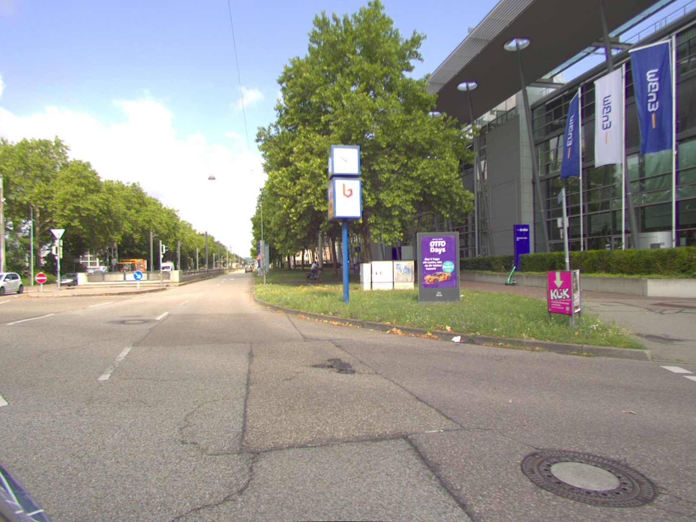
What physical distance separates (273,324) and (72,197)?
4838cm

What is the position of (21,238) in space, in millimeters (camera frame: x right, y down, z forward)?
(-36946, -2479, 48785)

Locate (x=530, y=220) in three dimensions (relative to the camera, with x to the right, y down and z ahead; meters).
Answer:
(18.21, -3.96, 43.58)

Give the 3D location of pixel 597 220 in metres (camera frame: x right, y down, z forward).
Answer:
(25.76, -4.04, 45.13)

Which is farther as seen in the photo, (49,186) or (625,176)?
(49,186)

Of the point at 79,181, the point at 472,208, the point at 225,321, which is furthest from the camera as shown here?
the point at 79,181

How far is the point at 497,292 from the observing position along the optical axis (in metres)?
13.6

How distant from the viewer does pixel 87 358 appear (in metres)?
7.11

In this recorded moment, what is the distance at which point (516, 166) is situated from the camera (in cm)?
4549

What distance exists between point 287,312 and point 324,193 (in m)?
11.9

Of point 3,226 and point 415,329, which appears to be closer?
point 415,329

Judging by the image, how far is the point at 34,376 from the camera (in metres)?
5.94

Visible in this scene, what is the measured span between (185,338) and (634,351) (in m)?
8.67

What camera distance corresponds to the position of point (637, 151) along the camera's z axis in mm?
20705

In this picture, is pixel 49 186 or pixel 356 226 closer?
pixel 356 226

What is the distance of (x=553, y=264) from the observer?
24.5 m

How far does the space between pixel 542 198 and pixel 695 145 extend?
25.2 meters

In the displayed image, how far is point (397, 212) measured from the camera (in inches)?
537

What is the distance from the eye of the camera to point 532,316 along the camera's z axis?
36.7 feet

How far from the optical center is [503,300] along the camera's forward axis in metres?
13.7

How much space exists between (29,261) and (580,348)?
57584 millimetres

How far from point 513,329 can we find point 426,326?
6.24 feet

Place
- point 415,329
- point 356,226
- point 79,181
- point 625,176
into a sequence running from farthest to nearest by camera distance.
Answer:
point 79,181
point 625,176
point 356,226
point 415,329
